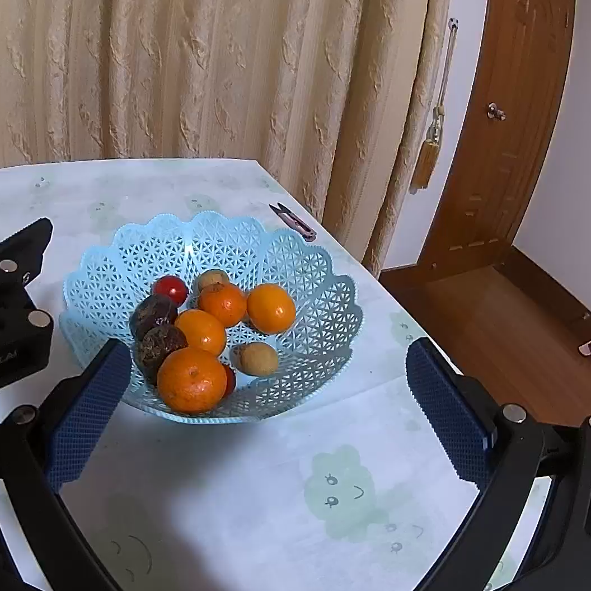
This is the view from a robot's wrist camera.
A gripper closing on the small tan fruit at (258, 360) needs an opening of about 3 centimetres.
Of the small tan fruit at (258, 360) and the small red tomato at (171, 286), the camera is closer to the small tan fruit.
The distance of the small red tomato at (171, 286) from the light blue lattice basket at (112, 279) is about 5 centimetres.
